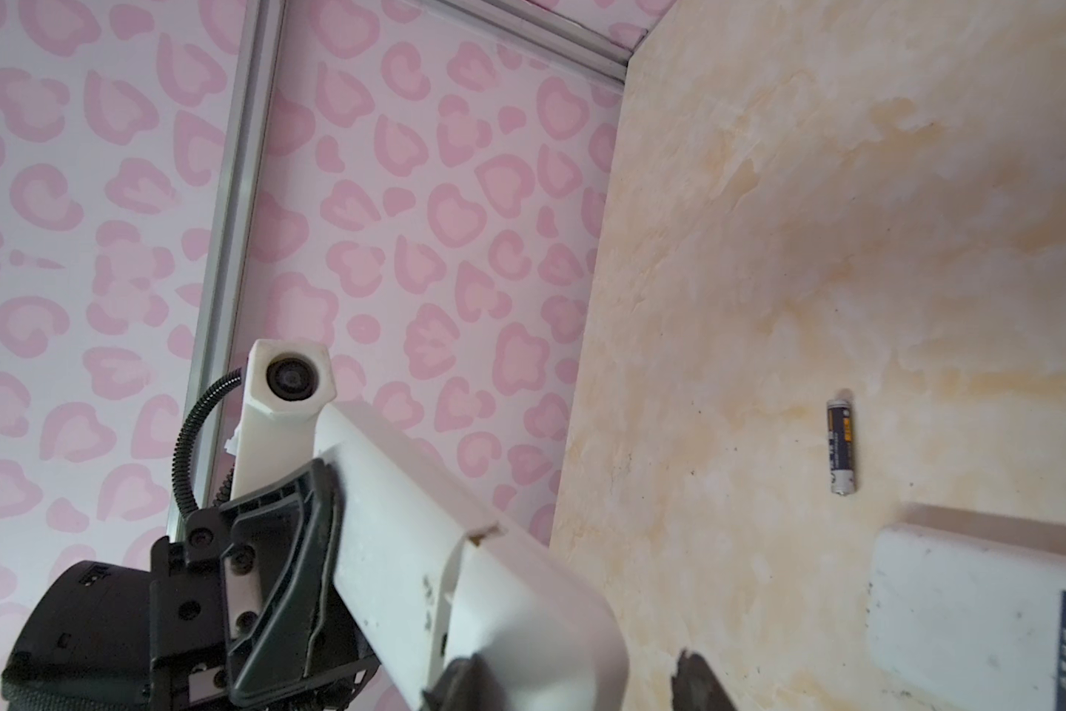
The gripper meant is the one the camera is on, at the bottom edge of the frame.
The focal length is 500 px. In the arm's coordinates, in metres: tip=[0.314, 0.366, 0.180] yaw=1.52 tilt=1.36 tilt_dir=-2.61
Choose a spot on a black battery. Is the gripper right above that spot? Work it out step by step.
Black battery: pixel (841, 448)
Going straight down, the gripper lands at: (566, 686)
Gap right in the picture: about -0.056 m (measured parallel to the ground, though from here the point appears right of the landing spot)
Gap up in the picture: about 0.091 m
Picture right, in the arm's axes = (cos(yaw), sin(yaw)) = (cos(1.52), sin(1.52)) = (0.051, 0.999)
Picture up, in the arm's axes = (-sin(yaw), cos(yaw)) = (-0.999, 0.051)
Move = gap right * picture right + gap up * picture up = -0.056 * (0.051, 0.999) + 0.091 * (-0.999, 0.051) = (-0.094, -0.051) m
Goal = tip + move = (0.314, 0.366) + (-0.094, -0.051) = (0.220, 0.315) m
Distance to move = sqrt((-0.094)^2 + (-0.051)^2) = 0.107 m
Lined up (within 0.02 m)? 0.107 >= 0.02, so no
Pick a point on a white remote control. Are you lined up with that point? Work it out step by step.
White remote control: pixel (992, 646)
Going straight down, the gripper lands at: (566, 686)
Gap right in the picture: about -0.014 m (measured parallel to the ground, though from here the point appears right of the landing spot)
Gap up in the picture: about 0.009 m
Picture right, in the arm's axes = (cos(yaw), sin(yaw)) = (cos(1.52), sin(1.52)) = (0.051, 0.999)
Picture up, in the arm's axes = (-sin(yaw), cos(yaw)) = (-0.999, 0.051)
Move = gap right * picture right + gap up * picture up = -0.014 * (0.051, 0.999) + 0.009 * (-0.999, 0.051) = (-0.010, -0.014) m
Goal = tip + move = (0.314, 0.366) + (-0.010, -0.014) = (0.304, 0.352) m
Distance to move = sqrt((-0.010)^2 + (-0.014)^2) = 0.017 m
Lined up (within 0.02 m)? 0.017 < 0.02, so yes
